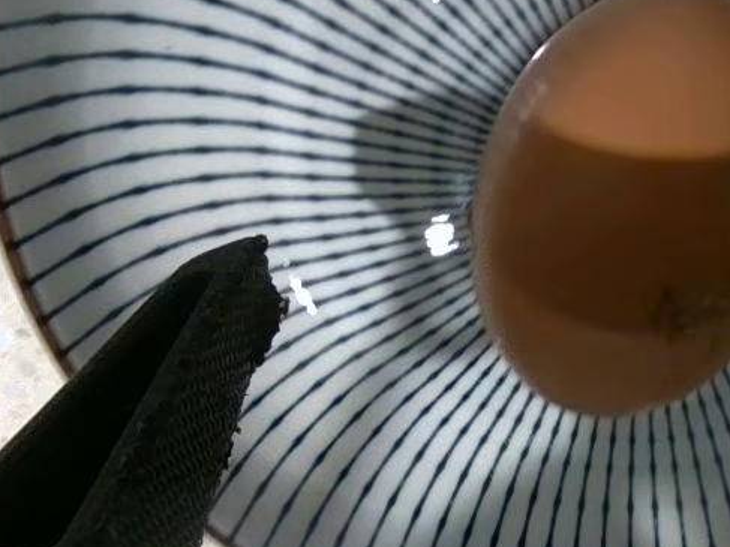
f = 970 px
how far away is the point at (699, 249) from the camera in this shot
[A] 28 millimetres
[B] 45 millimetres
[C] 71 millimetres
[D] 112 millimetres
D
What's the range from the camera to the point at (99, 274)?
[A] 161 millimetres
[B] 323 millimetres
A
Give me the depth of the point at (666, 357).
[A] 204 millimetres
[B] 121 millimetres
B
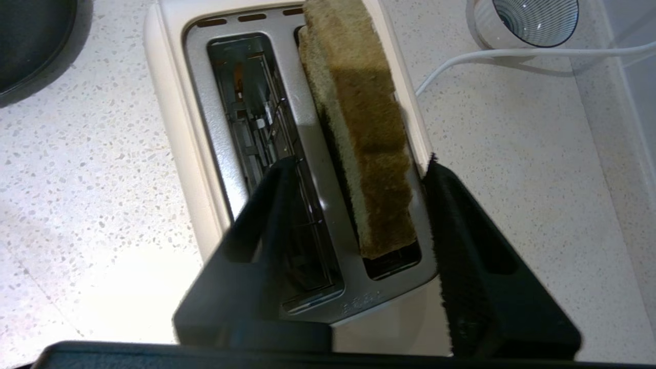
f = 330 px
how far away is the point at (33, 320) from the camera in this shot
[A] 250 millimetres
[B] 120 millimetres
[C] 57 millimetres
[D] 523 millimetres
A
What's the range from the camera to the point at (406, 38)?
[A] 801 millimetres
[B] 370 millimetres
B
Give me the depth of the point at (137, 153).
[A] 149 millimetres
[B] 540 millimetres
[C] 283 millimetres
C
